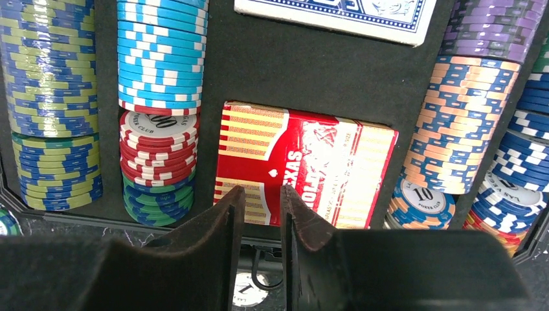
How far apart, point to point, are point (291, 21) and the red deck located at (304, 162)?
Approximately 6.8 cm.
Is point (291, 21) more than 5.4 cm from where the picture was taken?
Yes.
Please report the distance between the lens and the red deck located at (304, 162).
Approximately 14.5 cm.
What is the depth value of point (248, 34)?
Approximately 13.2 cm.
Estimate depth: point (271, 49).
Approximately 13.5 cm.
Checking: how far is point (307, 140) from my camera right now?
Approximately 14.2 cm.
